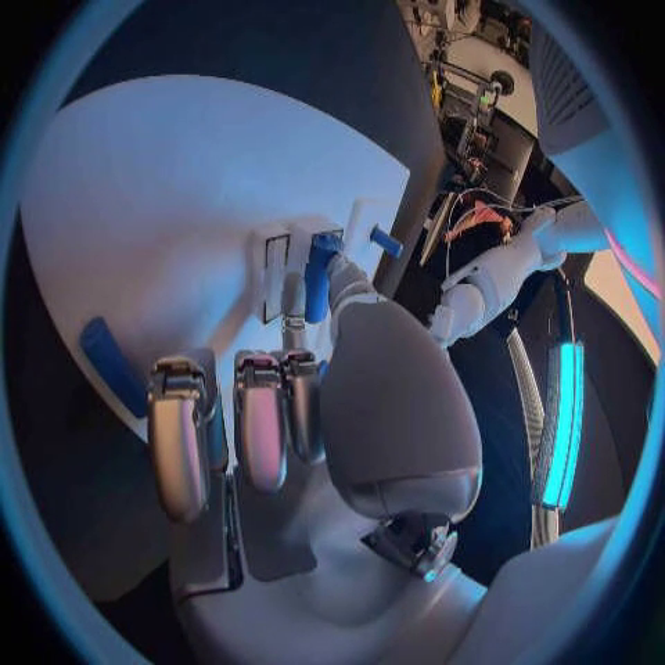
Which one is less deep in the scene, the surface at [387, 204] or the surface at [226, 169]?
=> The surface at [226, 169]
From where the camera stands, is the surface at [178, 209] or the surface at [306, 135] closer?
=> The surface at [178, 209]
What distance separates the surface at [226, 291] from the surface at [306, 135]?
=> ~0.096 m
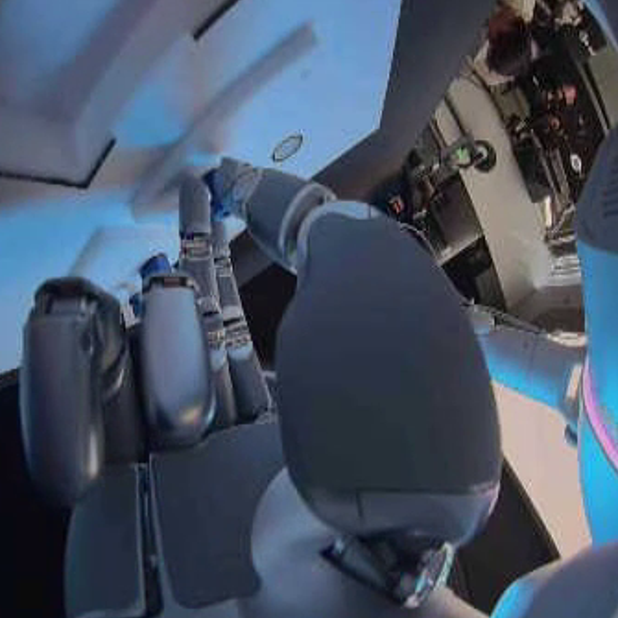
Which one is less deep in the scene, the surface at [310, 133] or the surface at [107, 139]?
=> The surface at [107, 139]
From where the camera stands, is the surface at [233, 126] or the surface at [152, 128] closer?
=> The surface at [152, 128]
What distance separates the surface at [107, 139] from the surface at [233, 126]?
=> ~0.063 m
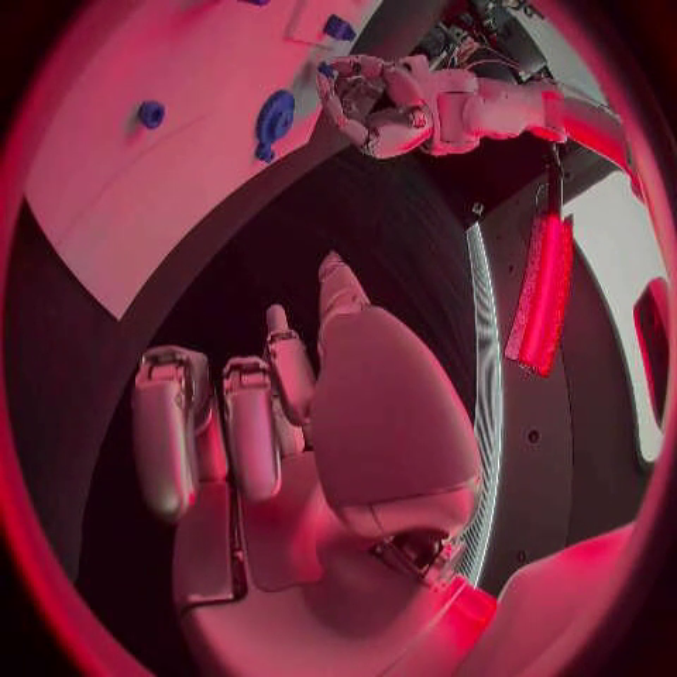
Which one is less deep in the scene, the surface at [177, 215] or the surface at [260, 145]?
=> The surface at [177, 215]
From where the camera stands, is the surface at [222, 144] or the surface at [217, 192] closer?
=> The surface at [222, 144]
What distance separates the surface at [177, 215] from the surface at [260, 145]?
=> ~0.128 m
